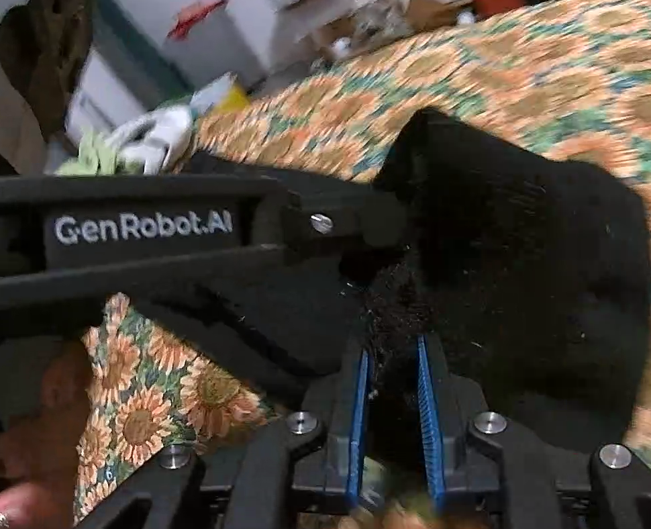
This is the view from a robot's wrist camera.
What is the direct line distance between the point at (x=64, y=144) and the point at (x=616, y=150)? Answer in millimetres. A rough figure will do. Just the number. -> 2399
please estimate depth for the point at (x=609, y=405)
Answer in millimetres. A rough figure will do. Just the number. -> 123
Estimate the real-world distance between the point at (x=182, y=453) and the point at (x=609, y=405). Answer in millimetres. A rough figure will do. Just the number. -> 145
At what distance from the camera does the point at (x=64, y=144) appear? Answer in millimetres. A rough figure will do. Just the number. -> 1869
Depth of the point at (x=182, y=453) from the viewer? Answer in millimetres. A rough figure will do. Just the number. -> 69
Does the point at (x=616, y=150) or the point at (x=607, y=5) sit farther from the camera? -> point at (x=607, y=5)
